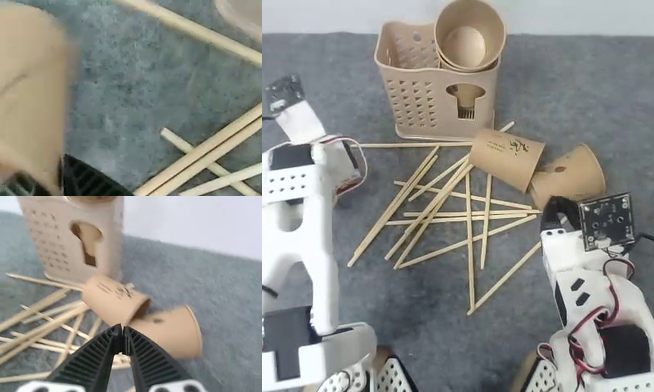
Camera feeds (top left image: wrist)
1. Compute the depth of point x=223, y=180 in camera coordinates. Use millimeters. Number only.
208
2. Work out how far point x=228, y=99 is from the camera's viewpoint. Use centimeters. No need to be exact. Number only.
21
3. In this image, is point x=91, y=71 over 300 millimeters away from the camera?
no
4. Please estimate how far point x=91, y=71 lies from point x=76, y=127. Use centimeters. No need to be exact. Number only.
3
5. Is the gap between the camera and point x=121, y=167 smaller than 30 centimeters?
yes
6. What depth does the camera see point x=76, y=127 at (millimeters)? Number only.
191
